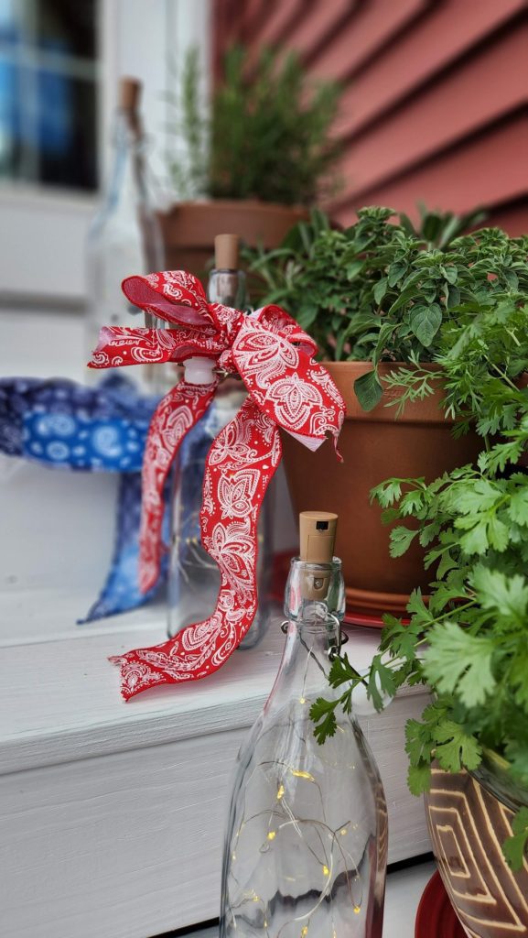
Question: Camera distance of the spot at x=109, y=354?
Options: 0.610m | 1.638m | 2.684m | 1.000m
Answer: 0.610m

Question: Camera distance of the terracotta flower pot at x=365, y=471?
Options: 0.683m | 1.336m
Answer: 0.683m

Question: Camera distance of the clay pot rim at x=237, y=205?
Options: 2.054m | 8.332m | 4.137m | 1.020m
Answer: 1.020m

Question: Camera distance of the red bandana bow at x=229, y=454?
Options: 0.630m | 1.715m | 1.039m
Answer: 0.630m

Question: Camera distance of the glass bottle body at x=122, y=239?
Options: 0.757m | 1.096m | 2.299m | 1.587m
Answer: 1.096m

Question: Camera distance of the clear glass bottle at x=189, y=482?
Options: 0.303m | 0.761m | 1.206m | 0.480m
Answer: 0.761m

